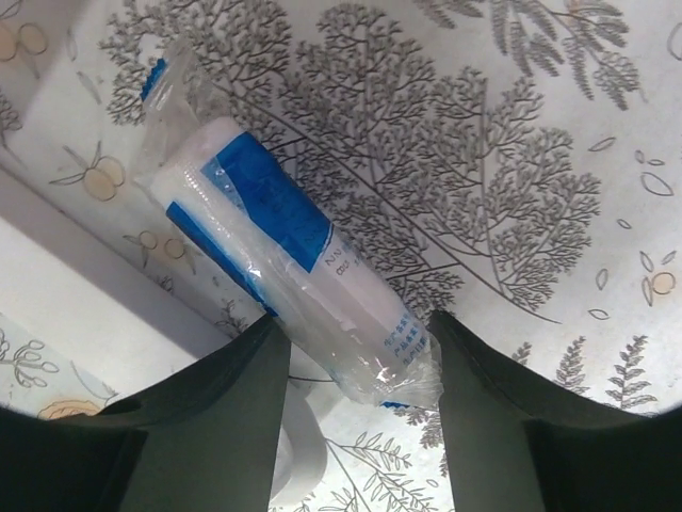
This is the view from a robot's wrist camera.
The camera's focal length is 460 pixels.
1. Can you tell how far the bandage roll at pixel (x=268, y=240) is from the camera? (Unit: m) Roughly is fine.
0.12
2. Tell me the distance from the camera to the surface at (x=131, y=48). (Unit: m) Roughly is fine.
0.14
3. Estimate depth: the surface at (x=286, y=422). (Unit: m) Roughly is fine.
0.14
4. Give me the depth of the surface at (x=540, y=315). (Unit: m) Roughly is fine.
0.15
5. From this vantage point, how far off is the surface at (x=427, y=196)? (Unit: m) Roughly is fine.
0.14
